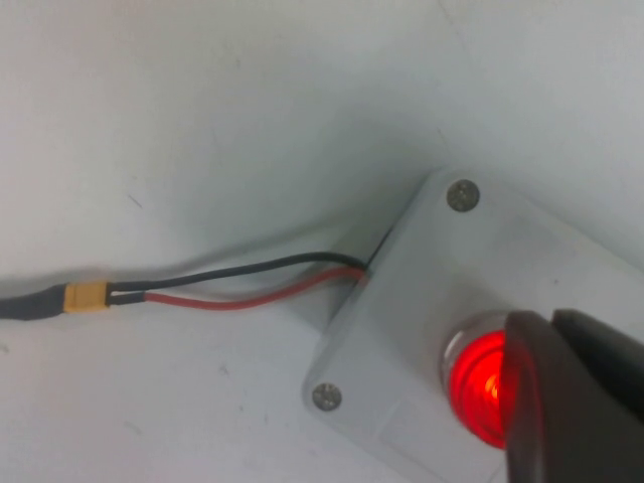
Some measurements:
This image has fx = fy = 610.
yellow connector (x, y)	<86, 298>
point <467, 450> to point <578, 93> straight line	114 mm.
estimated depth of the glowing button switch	129 mm.
